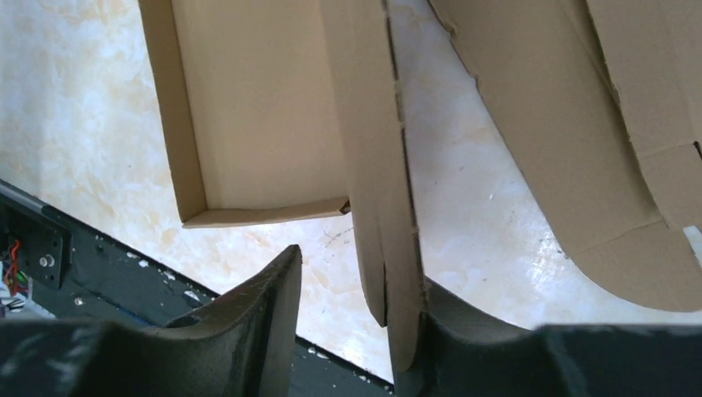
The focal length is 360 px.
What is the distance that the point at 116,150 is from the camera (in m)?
0.330

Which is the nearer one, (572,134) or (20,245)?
(572,134)

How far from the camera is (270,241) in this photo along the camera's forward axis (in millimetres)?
288

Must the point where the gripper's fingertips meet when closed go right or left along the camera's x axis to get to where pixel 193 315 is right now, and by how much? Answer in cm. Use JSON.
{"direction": "left", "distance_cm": 3.1}

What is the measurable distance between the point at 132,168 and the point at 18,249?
7.51 inches

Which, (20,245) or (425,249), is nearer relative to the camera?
(425,249)

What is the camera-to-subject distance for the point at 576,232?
21.1 cm

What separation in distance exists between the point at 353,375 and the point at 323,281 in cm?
7.9

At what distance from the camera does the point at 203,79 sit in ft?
0.934

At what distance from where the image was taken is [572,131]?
204mm

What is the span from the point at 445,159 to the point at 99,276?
35.9 centimetres

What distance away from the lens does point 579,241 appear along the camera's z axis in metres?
0.211

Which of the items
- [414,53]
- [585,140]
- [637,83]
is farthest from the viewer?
[414,53]

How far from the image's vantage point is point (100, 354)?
32mm

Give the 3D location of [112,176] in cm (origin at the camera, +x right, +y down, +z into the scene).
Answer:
(-22.7, -2.3, 33.7)

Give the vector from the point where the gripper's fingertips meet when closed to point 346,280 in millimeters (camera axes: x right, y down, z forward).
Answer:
(0, 40, 122)

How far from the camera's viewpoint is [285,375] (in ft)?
0.337

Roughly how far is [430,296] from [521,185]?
15.8cm

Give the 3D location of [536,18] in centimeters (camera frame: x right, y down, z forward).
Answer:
(10.5, -10.4, 20.1)

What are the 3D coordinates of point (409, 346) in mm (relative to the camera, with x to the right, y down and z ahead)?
(14, 34, 83)

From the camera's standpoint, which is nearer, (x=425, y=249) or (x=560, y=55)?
(x=560, y=55)

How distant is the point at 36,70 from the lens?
13.75 inches

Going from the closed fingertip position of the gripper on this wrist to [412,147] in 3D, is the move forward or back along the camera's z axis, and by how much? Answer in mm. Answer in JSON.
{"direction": "forward", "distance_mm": 90}

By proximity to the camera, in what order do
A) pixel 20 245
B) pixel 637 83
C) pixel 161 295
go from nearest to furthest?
pixel 637 83 < pixel 161 295 < pixel 20 245

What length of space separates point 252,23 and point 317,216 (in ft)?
0.495

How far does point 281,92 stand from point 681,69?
235mm

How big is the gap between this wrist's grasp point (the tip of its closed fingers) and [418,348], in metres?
0.078
